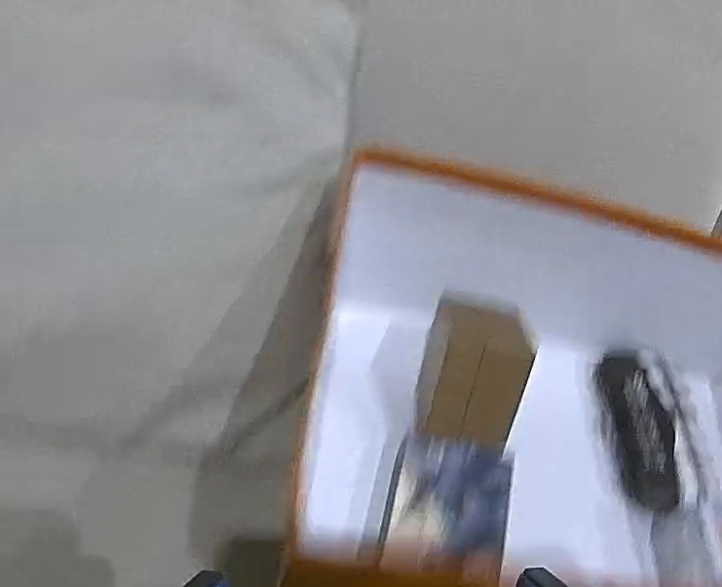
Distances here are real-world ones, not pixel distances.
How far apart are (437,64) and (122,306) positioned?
265 millimetres

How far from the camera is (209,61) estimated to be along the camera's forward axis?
32.2cm

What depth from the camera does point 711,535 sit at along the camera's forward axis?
1.029ft

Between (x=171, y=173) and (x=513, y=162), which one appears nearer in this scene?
(x=171, y=173)

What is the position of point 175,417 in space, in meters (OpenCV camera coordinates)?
(-0.085, 0.055, 0.324)

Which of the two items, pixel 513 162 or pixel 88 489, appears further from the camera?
pixel 513 162

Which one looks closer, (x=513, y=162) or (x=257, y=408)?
(x=257, y=408)

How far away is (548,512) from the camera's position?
35.3cm

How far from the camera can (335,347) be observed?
15.66 inches

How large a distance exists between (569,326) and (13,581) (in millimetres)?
321

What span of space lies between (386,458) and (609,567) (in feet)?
0.421

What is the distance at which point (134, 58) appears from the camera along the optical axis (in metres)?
0.310

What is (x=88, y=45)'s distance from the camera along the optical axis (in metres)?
0.303

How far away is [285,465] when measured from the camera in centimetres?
33.8

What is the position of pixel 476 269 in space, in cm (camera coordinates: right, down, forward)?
(6.1, -1.3, 38.3)

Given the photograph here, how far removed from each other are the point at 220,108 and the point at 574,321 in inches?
8.76

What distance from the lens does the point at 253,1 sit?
33.0 cm
